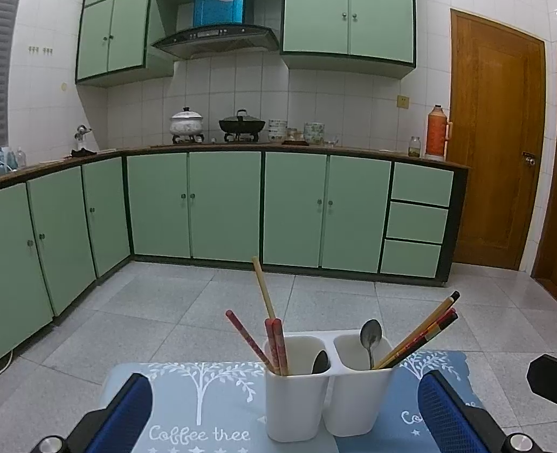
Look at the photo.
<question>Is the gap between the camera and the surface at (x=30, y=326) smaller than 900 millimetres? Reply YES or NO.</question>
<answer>NO.</answer>
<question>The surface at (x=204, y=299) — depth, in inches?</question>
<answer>~68.0 inches.</answer>
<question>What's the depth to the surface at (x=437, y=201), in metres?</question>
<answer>~1.789 metres.</answer>
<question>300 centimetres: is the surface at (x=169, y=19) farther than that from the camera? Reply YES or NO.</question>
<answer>NO.</answer>
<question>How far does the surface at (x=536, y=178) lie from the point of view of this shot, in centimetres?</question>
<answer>~210.1 centimetres.</answer>
